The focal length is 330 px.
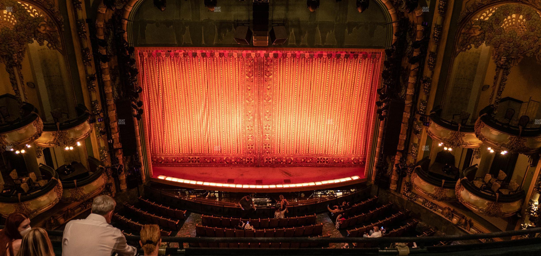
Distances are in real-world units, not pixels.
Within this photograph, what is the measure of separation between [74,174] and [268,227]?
6.05 m

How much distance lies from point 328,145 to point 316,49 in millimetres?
4030

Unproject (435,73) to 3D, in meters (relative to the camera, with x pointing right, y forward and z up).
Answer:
(4.80, 9.61, 1.57)

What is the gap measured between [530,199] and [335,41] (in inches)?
263

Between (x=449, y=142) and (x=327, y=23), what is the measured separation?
4.99m

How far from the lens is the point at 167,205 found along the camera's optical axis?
458 inches

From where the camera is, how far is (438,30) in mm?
9164

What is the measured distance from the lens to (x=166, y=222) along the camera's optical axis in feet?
33.4

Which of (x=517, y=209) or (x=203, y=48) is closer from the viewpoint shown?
(x=517, y=209)

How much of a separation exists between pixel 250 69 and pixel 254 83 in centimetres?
54

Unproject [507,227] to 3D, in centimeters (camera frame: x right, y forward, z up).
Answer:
(627, 876, -262)

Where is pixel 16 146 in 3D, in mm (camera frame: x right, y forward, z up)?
(-5915, 7699, -434)

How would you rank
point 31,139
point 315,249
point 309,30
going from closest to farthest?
point 315,249 < point 31,139 < point 309,30

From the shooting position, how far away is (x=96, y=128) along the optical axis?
10.2 m

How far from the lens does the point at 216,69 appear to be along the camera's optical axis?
11.7 m

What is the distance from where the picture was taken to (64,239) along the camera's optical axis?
292 cm

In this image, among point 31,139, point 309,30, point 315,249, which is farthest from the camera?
point 309,30

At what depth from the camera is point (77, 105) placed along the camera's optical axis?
962 centimetres

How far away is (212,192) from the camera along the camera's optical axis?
11.9 metres

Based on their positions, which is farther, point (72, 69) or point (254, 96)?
point (254, 96)

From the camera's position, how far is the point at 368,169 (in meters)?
12.1

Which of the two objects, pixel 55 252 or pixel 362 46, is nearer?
pixel 55 252

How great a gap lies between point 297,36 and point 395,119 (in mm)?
4091
